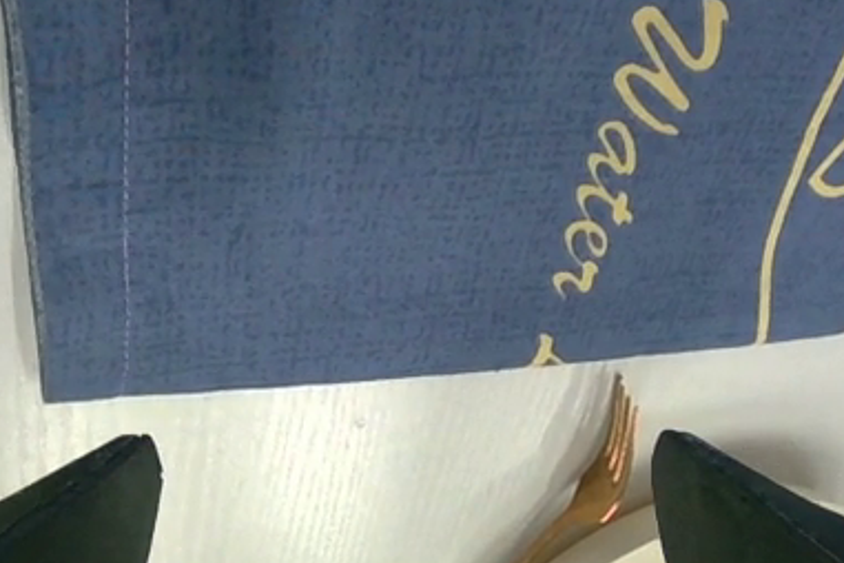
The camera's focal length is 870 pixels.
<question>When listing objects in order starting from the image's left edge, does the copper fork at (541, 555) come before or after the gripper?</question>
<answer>After</answer>
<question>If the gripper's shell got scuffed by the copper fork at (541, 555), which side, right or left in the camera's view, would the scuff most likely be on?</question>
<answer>Right</answer>
